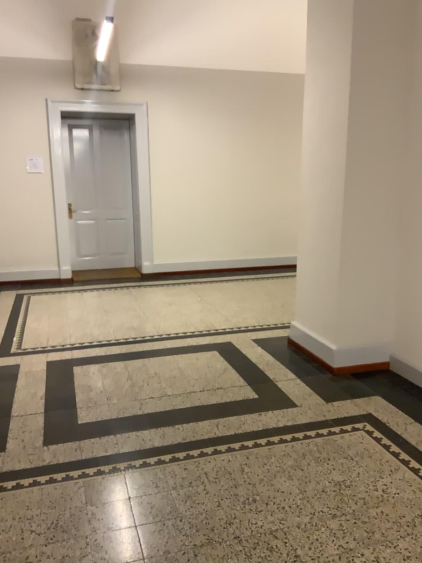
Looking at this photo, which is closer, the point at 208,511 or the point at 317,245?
the point at 208,511

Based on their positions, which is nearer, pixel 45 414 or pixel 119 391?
pixel 45 414

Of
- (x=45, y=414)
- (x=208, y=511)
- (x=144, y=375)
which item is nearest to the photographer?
(x=208, y=511)

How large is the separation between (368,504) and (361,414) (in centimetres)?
89

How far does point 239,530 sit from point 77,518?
72cm

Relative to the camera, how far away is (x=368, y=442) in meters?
2.81

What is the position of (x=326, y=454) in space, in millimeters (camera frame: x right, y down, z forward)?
(633, 939, 2697)

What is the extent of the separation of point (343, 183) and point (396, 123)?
0.57 metres

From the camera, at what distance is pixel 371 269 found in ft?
12.1

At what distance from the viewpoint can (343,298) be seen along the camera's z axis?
145 inches

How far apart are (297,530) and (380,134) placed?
2.64 metres

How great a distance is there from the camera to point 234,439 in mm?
2834

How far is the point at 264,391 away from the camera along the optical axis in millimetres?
3456

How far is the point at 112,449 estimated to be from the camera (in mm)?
2739

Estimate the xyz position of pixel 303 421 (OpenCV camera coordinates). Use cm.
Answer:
(57, 86, 303)

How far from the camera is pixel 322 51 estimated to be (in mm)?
3559

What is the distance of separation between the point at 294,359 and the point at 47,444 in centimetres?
207

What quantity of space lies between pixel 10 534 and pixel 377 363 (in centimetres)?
279

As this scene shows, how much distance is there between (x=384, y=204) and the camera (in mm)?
3633

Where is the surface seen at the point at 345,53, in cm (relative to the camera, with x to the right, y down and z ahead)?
(95, -160, 347)

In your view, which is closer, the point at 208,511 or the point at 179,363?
the point at 208,511

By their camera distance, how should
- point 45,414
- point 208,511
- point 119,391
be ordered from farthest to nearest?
point 119,391 > point 45,414 > point 208,511

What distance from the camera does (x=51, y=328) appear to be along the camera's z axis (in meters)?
4.81
